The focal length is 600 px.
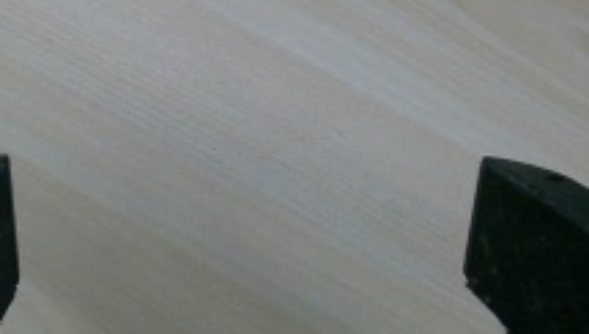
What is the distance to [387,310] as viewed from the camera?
20.2cm

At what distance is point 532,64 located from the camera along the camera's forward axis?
23.7cm

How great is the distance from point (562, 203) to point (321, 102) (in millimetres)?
130

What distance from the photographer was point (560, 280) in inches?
3.48

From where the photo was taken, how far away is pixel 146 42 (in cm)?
20.4

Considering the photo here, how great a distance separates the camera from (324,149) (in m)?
0.210

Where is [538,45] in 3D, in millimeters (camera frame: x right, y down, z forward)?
(89, -46, 240)

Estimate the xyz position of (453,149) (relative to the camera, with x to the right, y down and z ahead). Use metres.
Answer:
(0.054, -0.006, 0.221)

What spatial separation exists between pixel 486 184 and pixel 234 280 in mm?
108

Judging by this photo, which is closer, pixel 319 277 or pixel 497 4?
pixel 319 277

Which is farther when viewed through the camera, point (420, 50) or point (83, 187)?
point (420, 50)

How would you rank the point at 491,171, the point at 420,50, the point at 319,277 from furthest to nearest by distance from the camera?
the point at 420,50 > the point at 319,277 > the point at 491,171

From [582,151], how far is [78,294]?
0.183m

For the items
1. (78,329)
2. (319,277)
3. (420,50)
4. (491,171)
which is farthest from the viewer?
(420,50)

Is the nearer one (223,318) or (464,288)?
(223,318)

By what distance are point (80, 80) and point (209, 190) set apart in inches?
2.30

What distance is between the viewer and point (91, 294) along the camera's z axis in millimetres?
180

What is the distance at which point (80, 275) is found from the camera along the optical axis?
0.181 meters

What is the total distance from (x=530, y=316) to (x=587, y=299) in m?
0.012

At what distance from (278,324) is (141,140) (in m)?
0.075

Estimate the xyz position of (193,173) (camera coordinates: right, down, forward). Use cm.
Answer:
(-3.4, 0.2, 19.7)

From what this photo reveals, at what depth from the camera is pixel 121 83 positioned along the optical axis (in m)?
0.199

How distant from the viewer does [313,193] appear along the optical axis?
0.674ft
